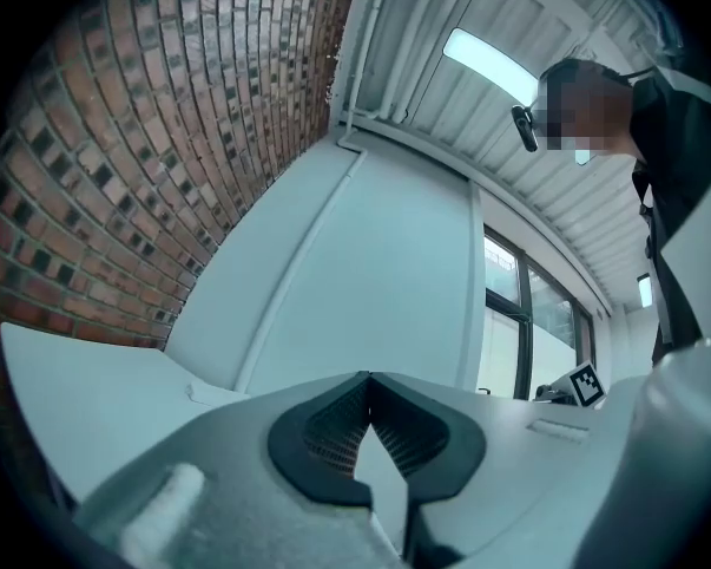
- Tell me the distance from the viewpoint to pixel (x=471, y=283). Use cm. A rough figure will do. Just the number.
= 91
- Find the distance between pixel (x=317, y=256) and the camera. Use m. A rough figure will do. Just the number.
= 0.80
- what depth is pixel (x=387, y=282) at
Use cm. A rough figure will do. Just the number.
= 82
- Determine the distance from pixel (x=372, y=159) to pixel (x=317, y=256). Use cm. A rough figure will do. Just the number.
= 91
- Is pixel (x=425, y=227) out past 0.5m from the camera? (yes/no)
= Yes
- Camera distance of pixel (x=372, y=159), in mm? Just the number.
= 1156
